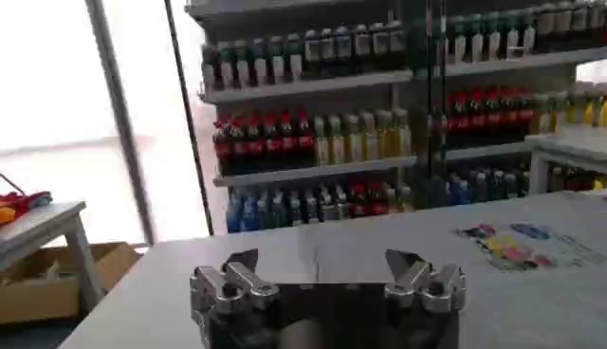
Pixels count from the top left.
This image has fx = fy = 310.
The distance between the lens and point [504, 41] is 1.3 metres.
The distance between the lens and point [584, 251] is 0.4 metres.
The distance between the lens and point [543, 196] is 0.6 metres.
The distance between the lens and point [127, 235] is 2.1 metres.
